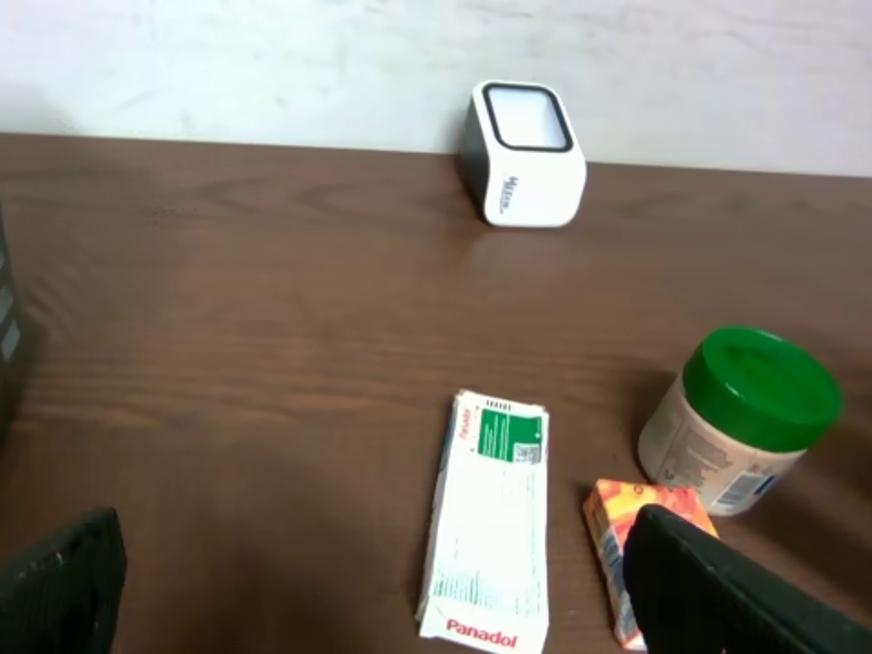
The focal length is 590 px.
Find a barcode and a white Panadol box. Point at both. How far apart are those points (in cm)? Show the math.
Barcode: pixel (747, 482), depth ~ 28.9 cm
White Panadol box: pixel (485, 580), depth ~ 25.5 cm
Offset across the image ~ 14.0 cm
Depth offset = 28.9 - 25.5 = 3.4 cm
Total distance = sqrt(offset across the image**2 + depth offset**2) = sqrt(14.0**2 + 3.4**2) = 14.4 cm
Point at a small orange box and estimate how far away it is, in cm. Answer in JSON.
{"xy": [618, 498], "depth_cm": 28.7}
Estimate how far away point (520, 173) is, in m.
0.492
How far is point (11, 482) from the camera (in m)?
0.290
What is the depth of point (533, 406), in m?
0.368
